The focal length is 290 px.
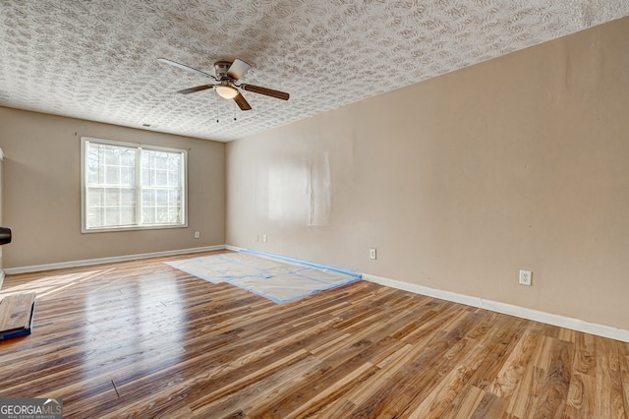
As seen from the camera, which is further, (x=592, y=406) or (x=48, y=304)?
(x=48, y=304)

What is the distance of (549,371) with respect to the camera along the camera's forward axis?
1783 millimetres

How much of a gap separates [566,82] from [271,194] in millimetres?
4296

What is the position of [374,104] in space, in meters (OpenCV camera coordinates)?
(0.79, -1.37, 3.76)

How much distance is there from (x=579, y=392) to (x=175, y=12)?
3.53m

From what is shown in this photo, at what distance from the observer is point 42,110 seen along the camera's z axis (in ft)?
14.1

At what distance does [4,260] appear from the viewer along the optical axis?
4164mm

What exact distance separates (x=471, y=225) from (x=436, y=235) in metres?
0.37

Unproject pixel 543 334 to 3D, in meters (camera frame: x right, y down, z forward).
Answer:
(1.81, 0.99, 2.27)

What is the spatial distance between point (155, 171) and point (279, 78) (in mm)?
3767

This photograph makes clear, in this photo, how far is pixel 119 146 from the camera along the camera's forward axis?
5.20m

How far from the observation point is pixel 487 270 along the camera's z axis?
2832 millimetres

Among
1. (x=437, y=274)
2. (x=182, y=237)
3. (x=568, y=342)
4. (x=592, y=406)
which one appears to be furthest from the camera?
(x=182, y=237)

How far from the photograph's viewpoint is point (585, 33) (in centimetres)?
230

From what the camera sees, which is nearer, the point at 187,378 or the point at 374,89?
the point at 187,378

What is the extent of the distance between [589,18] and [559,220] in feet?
5.11

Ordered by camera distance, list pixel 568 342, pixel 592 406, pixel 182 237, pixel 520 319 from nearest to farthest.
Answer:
pixel 592 406
pixel 568 342
pixel 520 319
pixel 182 237

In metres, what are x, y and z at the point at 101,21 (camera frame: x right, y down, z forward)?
(-1.63, -1.44, 2.19)

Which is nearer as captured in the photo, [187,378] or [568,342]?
[187,378]

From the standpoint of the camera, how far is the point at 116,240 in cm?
515

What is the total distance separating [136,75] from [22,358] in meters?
2.73

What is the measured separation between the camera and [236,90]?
110 inches

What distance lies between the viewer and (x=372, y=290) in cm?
344
